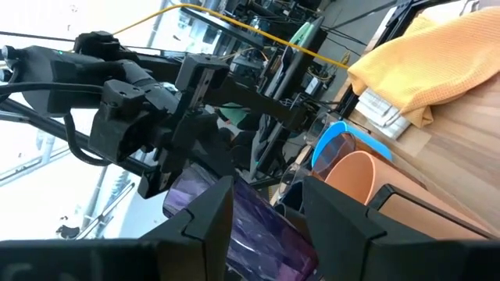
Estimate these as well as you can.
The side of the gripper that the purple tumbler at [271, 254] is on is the right.
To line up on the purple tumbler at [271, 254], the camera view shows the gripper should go down.
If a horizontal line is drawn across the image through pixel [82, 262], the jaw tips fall above it.
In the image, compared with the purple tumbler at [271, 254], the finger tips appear higher.
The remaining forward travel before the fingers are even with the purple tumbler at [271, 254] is 98 millimetres.
